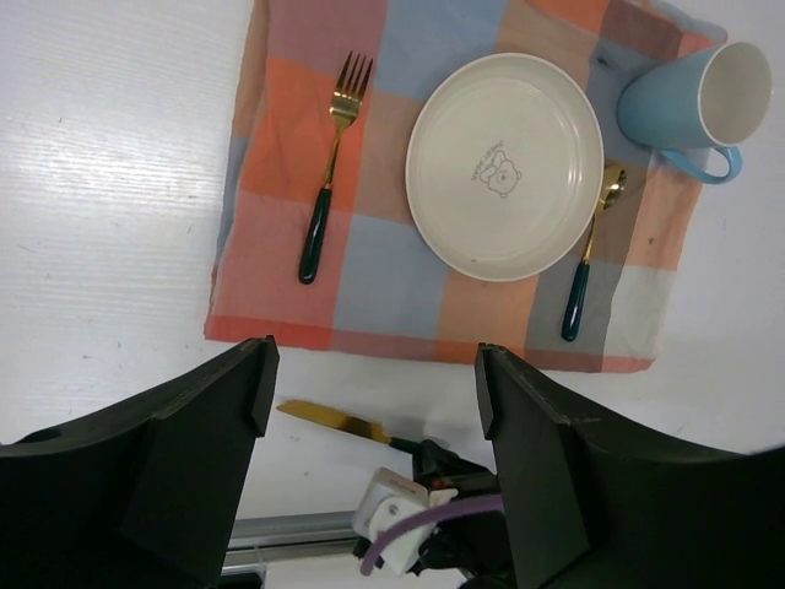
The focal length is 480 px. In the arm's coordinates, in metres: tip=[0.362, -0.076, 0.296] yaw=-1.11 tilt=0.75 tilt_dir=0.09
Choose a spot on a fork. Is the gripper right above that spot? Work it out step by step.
Fork: at (329, 172)
Spot straight below the gripper: (283, 260)
Gap right in the image ≈ 0.040 m
Gap up in the image ≈ 0.073 m
Image right, in the arm's axes = (cos(yaw), sin(yaw)) = (cos(-1.11), sin(-1.11)) = (0.445, -0.896)
Image up, in the arm's axes = (-sin(yaw), cos(yaw)) = (0.896, 0.445)
Move = gap right * image right + gap up * image up = 0.040 * (0.445, -0.896) + 0.073 * (0.896, 0.445) = (0.083, -0.003) m
New position = tip + move = (0.362, -0.076) + (0.083, -0.003) = (0.445, -0.079) m
Distance to move = sqrt(0.083^2 + (-0.003)^2) = 0.083 m
Lined up (within 0.02 m)? 0.083 >= 0.02, so no
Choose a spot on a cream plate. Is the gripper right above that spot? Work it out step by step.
Cream plate: at (454, 209)
Spot straight below the gripper: (283, 260)
Gap right in the image ≈ 0.155 m
Gap up in the image ≈ 0.042 m
Image right, in the arm's axes = (cos(yaw), sin(yaw)) = (cos(-1.11), sin(-1.11)) = (0.445, -0.896)
Image up, in the arm's axes = (-sin(yaw), cos(yaw)) = (0.896, 0.445)
Move = gap right * image right + gap up * image up = 0.155 * (0.445, -0.896) + 0.042 * (0.896, 0.445) = (0.107, -0.120) m
New position = tip + move = (0.362, -0.076) + (0.107, -0.120) = (0.469, -0.196) m
Distance to move = sqrt(0.107^2 + (-0.120)^2) = 0.161 m
Lined up (within 0.02 m)? 0.161 >= 0.02, so no
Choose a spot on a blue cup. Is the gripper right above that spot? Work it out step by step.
Blue cup: at (693, 98)
Spot straight below the gripper: (283, 260)
Gap right in the image ≈ 0.316 m
Gap up in the image ≈ 0.131 m
Image right, in the arm's axes = (cos(yaw), sin(yaw)) = (cos(-1.11), sin(-1.11)) = (0.445, -0.896)
Image up, in the arm's axes = (-sin(yaw), cos(yaw)) = (0.896, 0.445)
Move = gap right * image right + gap up * image up = 0.316 * (0.445, -0.896) + 0.131 * (0.896, 0.445) = (0.258, -0.225) m
New position = tip + move = (0.362, -0.076) + (0.258, -0.225) = (0.620, -0.301) m
Distance to move = sqrt(0.258^2 + (-0.225)^2) = 0.342 m
Lined up (within 0.02 m)? 0.342 >= 0.02, so no
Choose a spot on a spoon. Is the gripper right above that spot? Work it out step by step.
Spoon: at (577, 301)
Spot straight below the gripper: (283, 260)
Gap right in the image ≈ 0.299 m
Gap up in the image ≈ -0.051 m
Image right, in the arm's axes = (cos(yaw), sin(yaw)) = (cos(-1.11), sin(-1.11)) = (0.445, -0.896)
Image up, in the arm's axes = (-sin(yaw), cos(yaw)) = (0.896, 0.445)
Move = gap right * image right + gap up * image up = 0.299 * (0.445, -0.896) + (-0.051) * (0.896, 0.445) = (0.087, -0.291) m
New position = tip + move = (0.362, -0.076) + (0.087, -0.291) = (0.449, -0.367) m
Distance to move = sqrt(0.087^2 + (-0.291)^2) = 0.304 m
Lined up (within 0.02 m)? 0.304 >= 0.02, so no
